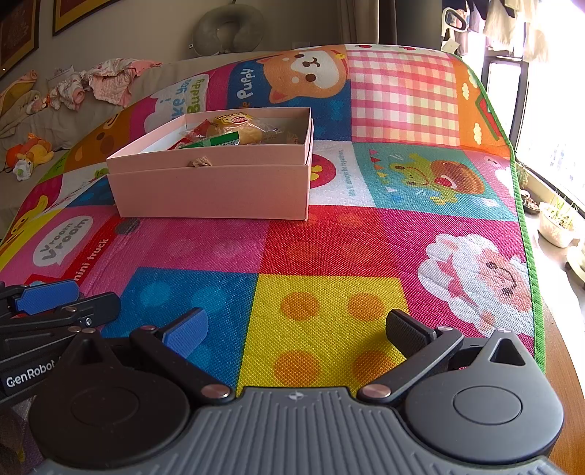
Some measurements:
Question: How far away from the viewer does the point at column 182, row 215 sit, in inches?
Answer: about 9.5 inches

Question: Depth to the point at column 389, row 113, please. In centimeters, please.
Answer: about 37.7 centimeters

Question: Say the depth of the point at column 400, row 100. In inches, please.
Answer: about 14.6 inches

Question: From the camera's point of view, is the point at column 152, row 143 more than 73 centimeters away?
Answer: no

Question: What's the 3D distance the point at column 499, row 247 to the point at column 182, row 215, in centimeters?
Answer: about 30.5 centimeters

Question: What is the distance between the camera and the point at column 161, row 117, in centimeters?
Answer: about 40.7 centimeters

